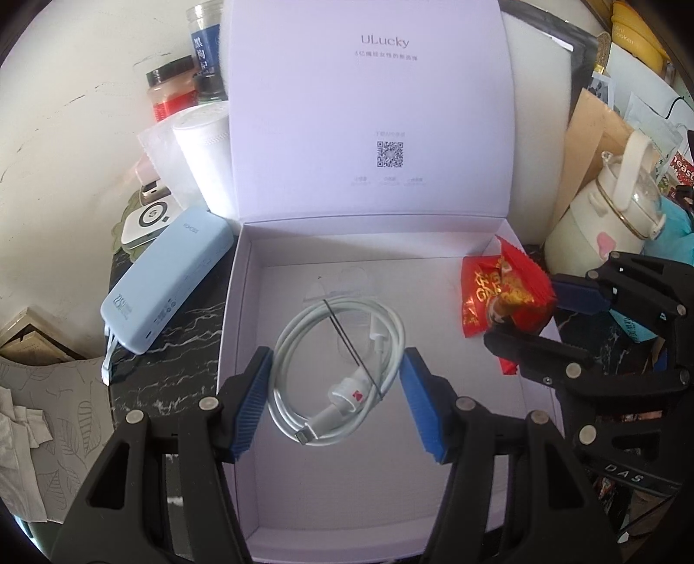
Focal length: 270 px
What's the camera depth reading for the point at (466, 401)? 2.9 inches
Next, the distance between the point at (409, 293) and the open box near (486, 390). 4.1 inches
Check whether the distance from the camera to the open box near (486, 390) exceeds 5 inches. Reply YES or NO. YES
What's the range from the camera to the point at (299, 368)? 7.3 inches
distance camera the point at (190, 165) 7.4 inches
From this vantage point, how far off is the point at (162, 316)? 7.6 inches
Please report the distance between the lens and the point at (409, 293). 8.7 inches
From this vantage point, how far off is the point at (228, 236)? 9.3 inches
